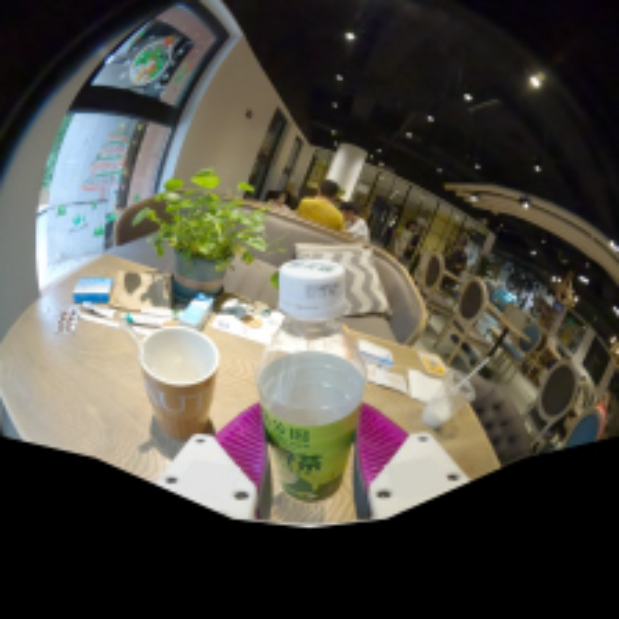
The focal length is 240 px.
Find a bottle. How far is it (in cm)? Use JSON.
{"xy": [313, 371], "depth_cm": 9.4}
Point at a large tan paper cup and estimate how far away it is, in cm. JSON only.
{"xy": [178, 363], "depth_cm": 25.8}
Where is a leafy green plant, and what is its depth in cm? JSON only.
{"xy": [205, 225], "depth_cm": 43.0}
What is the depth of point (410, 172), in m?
4.988
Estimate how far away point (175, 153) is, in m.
1.286
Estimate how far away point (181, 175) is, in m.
1.467
